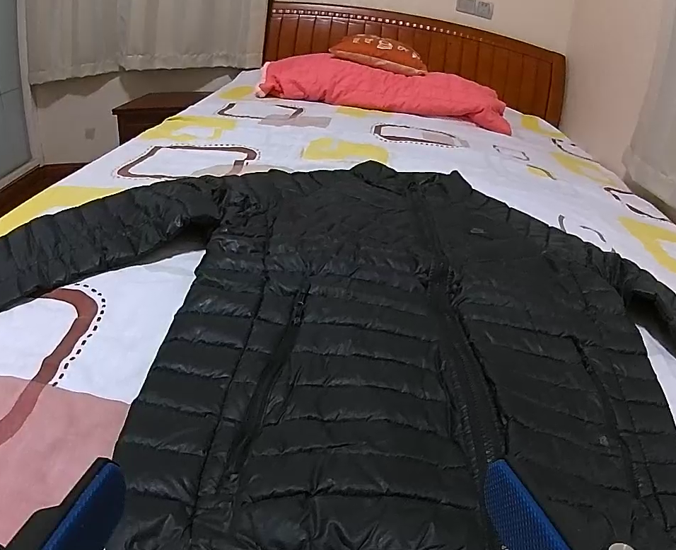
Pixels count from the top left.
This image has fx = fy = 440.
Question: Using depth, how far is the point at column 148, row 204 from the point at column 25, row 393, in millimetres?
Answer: 283

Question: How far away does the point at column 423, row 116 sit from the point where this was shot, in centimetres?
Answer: 138.6

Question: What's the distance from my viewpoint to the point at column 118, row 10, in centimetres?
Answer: 159.7

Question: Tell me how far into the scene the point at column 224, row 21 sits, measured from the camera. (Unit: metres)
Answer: 1.682

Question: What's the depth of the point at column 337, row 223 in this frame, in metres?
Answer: 0.525

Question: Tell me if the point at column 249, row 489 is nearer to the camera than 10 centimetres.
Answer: No

